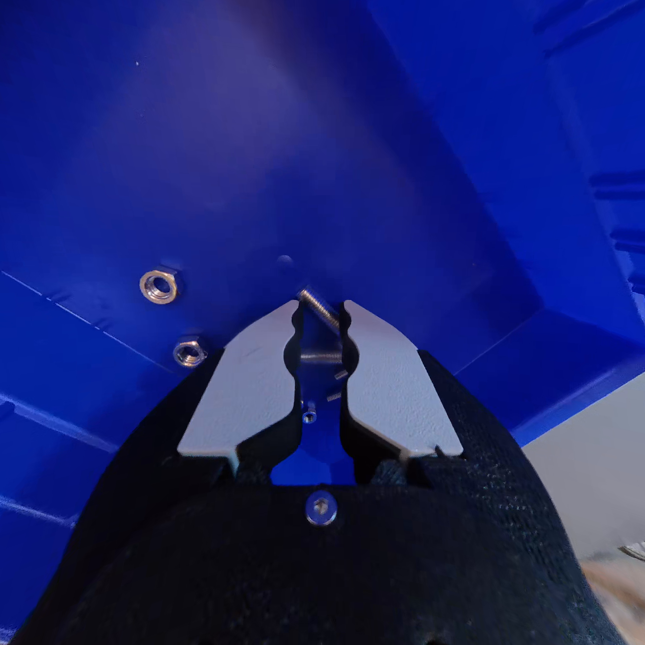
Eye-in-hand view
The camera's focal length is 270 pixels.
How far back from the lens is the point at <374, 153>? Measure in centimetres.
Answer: 12.1 cm
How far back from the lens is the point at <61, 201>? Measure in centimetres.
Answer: 11.5 cm
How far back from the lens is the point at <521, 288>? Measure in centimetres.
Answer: 15.8 cm
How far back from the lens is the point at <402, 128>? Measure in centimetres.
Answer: 11.8 cm
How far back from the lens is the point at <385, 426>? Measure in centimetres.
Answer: 6.9 cm
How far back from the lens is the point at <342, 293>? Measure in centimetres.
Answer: 14.8 cm
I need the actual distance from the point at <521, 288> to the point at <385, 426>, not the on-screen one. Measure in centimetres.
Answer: 14.2 cm
